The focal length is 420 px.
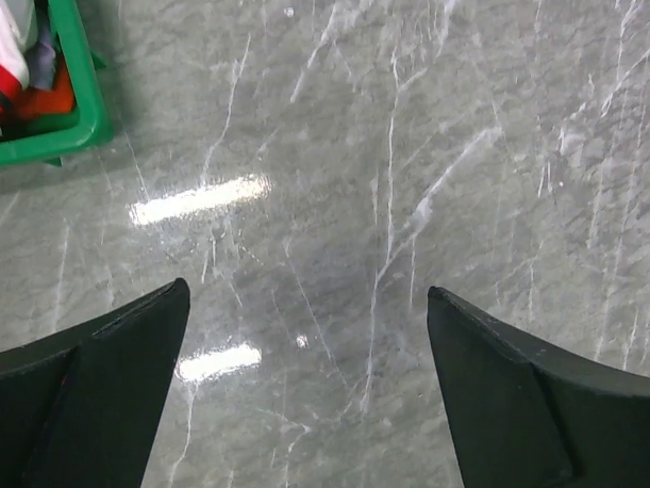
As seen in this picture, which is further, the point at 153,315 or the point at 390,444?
the point at 390,444

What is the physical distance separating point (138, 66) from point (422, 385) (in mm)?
324

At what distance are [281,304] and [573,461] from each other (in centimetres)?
26.4

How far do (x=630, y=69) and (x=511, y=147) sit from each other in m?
0.127

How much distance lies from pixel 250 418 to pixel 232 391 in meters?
0.025

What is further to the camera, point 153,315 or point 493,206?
point 493,206

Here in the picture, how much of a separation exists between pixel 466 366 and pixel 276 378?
23.3 cm

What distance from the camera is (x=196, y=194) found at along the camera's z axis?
306 mm

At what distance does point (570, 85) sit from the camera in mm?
342

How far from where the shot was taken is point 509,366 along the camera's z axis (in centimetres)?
8.5

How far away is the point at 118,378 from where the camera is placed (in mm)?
100

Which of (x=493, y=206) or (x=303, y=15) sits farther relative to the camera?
(x=493, y=206)

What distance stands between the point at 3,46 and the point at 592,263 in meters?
0.444

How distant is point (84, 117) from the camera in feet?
0.772

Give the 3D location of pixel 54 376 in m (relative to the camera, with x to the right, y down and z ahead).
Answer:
(-0.050, 0.025, 0.076)

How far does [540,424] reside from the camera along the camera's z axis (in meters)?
0.072

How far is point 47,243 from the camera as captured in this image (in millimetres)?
294

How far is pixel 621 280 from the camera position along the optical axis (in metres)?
0.355

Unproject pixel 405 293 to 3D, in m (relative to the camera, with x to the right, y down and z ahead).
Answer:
(0.064, 0.039, 0.330)

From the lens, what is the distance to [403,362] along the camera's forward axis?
0.332 meters

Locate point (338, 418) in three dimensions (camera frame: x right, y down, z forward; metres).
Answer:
(0.011, 0.137, 0.327)
